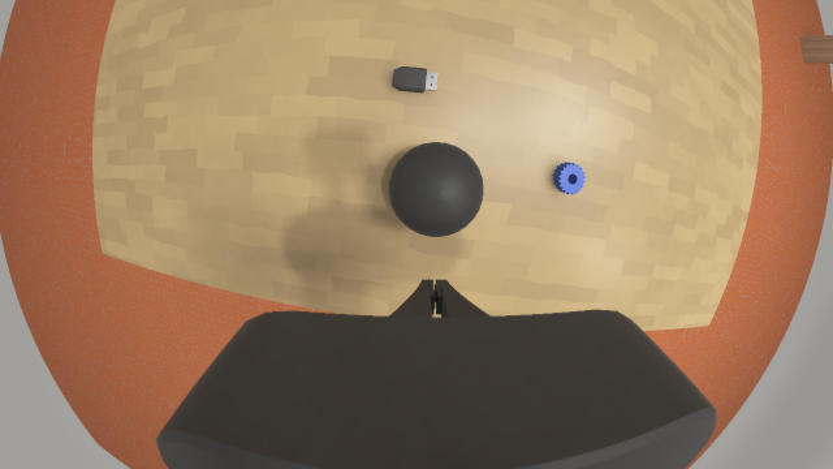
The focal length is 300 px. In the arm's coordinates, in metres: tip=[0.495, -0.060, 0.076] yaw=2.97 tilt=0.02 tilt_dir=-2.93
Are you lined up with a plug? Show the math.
Plug: at (414, 80)
Spot straight below the gripper: (424, 229)
Gap right in the image ~ -0.010 m
Gap up in the image ~ 0.122 m
Image right, in the arm's axes = (cos(yaw), sin(yaw)) = (cos(2.97), sin(2.97)) = (-0.985, 0.171)
Image up, in the arm's axes = (-sin(yaw), cos(yaw)) = (-0.171, -0.985)
Move = gap right * image right + gap up * image up = -0.010 * (-0.985, 0.171) + 0.122 * (-0.171, -0.985) = (-0.011, -0.122) m
New position = tip + move = (0.495, -0.060) + (-0.011, -0.122) = (0.484, -0.182) m
Distance to move = sqrt((-0.011)**2 + (-0.122)**2) = 0.122 m
Lined up (within 0.02 m)? 0.122 >= 0.02, so no
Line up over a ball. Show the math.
Ball: at (436, 189)
Spot straight below the gripper: (424, 229)
Gap right in the image ~ 0.003 m
Gap up in the image ~ 0.044 m
Image right, in the arm's axes = (cos(yaw), sin(yaw)) = (cos(2.97), sin(2.97)) = (-0.985, 0.171)
Image up, in the arm's axes = (-sin(yaw), cos(yaw)) = (-0.171, -0.985)
Move = gap right * image right + gap up * image up = 0.003 * (-0.985, 0.171) + 0.044 * (-0.171, -0.985) = (-0.010, -0.043) m
New position = tip + move = (0.495, -0.060) + (-0.010, -0.043) = (0.485, -0.103) m
Distance to move = sqrt((-0.010)**2 + (-0.043)**2) = 0.044 m
Lined up before the move (within 0.02 m)? 0.044 >= 0.02, so no
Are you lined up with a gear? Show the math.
Gear: at (574, 177)
Spot straight below the gripper: (424, 229)
Gap right in the image ~ 0.129 m
Gap up in the image ~ 0.052 m
Image right, in the arm's axes = (cos(yaw), sin(yaw)) = (cos(2.97), sin(2.97)) = (-0.985, 0.171)
Image up, in the arm's axes = (-sin(yaw), cos(yaw)) = (-0.171, -0.985)
Move = gap right * image right + gap up * image up = 0.129 * (-0.985, 0.171) + 0.052 * (-0.171, -0.985) = (-0.136, -0.029) m
New position = tip + move = (0.495, -0.060) + (-0.136, -0.029) = (0.359, -0.089) m
Distance to move = sqrt((-0.136)**2 + (-0.029)**2) = 0.139 m
Lined up (within 0.02 m)? 0.139 >= 0.02, so no
